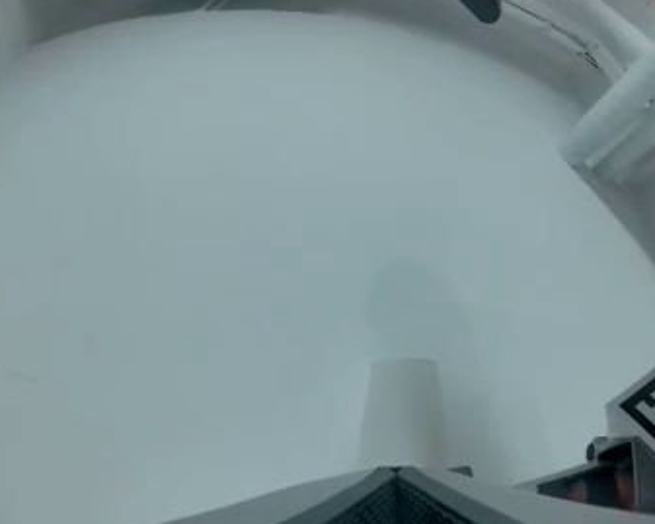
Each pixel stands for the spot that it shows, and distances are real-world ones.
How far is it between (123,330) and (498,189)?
1037 mm

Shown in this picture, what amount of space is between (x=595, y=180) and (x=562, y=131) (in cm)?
27.7

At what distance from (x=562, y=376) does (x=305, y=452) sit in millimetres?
667

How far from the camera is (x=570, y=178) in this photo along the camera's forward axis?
914 mm

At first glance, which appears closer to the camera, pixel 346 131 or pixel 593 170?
pixel 346 131

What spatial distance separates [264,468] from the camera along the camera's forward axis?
462 millimetres

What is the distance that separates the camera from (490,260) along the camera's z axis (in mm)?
699

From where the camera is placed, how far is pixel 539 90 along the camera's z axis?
1.194 metres

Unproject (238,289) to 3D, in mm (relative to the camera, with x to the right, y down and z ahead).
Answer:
(-185, 53, 622)

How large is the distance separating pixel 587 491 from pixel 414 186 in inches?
30.40

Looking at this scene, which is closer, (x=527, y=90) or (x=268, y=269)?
(x=268, y=269)

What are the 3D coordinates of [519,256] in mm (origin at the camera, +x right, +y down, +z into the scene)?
(526, -37, 715)

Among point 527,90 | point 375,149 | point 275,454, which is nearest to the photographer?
point 275,454

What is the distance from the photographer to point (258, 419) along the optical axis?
50.4cm

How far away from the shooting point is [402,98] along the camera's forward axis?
965mm

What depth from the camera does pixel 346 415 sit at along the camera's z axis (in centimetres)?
51.3

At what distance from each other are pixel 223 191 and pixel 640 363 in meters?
1.359

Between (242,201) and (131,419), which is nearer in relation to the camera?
(131,419)

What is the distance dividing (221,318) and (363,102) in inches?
30.69

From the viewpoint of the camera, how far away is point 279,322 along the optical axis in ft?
1.949

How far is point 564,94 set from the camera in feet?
4.112

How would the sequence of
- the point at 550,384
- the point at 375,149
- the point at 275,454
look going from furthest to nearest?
the point at 375,149
the point at 550,384
the point at 275,454

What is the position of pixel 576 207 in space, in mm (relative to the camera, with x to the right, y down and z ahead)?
(872, -248, 846)
